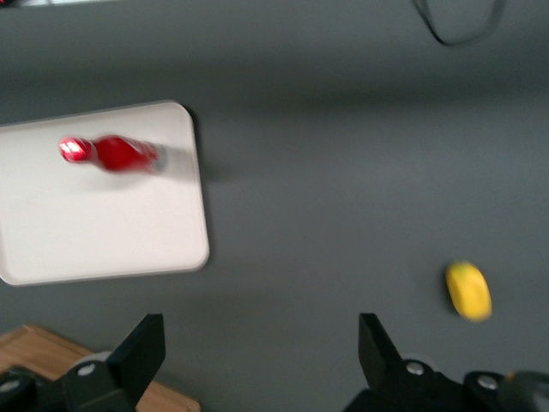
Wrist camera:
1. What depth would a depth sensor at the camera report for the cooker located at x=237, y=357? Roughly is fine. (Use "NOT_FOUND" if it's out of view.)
NOT_FOUND
2. Where in the image do you see the bottle, and how far from the camera (in cm)? (Use "NOT_FOUND" if it's out of view.)
x=111, y=153, 41 centimetres
